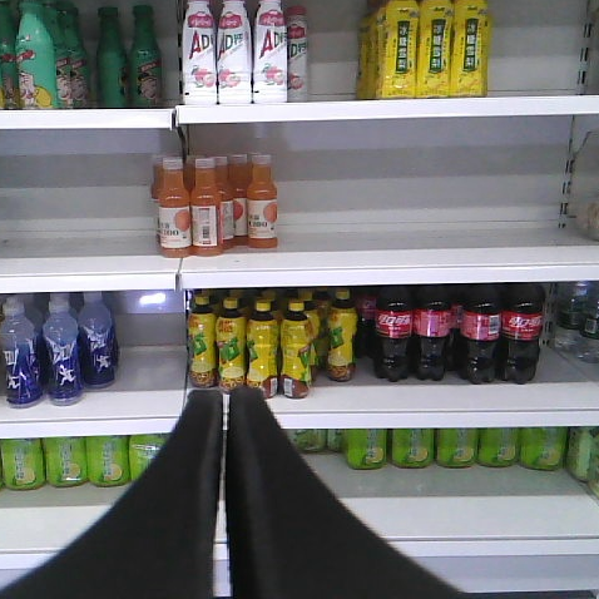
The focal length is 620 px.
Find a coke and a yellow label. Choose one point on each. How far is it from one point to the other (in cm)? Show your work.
Coke: pixel (395, 310), depth ~ 109.1 cm
Yellow label: pixel (199, 322), depth ~ 108.3 cm
Offset in the image plane ~ 34.4 cm
Depth offset = 109.1 - 108.3 = 0.8 cm
Straight-line distance = sqrt(offset in the image plane**2 + depth offset**2) = sqrt(34.4**2 + 0.8**2) = 34.4 cm
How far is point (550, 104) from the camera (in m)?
0.94
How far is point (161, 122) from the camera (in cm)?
93.7
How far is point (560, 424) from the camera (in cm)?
105.0
